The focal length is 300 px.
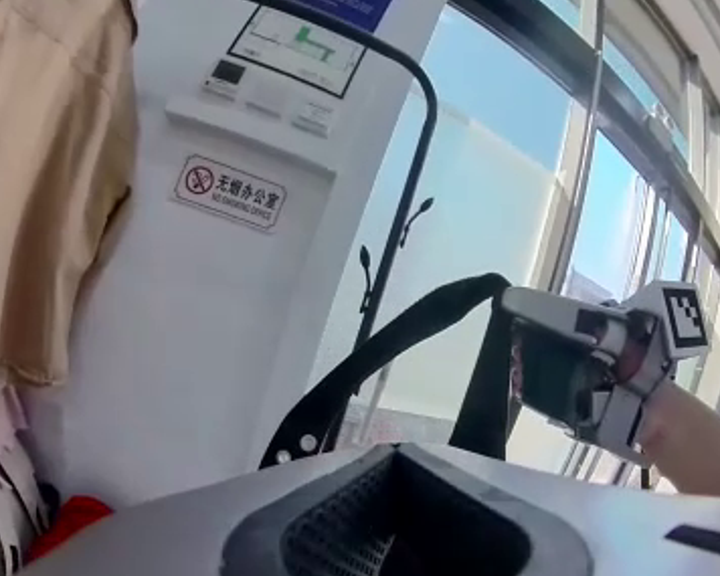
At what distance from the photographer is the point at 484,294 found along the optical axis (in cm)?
24.7

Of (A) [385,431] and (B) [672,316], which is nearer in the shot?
(B) [672,316]

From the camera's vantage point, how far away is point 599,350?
19.1cm

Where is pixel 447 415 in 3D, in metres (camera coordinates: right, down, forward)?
(0.392, 0.582, 1.283)

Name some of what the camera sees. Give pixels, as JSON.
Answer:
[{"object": "strap", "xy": [389, 356]}]

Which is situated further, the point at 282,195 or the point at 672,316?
the point at 282,195

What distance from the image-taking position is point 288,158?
27.24 inches

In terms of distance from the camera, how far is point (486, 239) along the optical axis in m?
1.249

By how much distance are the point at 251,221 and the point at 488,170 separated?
1031 mm

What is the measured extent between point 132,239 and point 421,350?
104.6 centimetres

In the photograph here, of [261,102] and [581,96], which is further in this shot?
[581,96]

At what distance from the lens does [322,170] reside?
70.7cm

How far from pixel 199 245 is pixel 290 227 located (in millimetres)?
219

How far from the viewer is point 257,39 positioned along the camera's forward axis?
0.622m

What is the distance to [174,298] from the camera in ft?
2.227

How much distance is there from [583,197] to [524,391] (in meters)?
1.494

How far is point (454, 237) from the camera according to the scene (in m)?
1.211

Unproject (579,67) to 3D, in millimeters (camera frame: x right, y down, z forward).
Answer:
(1147, -1218, 1199)
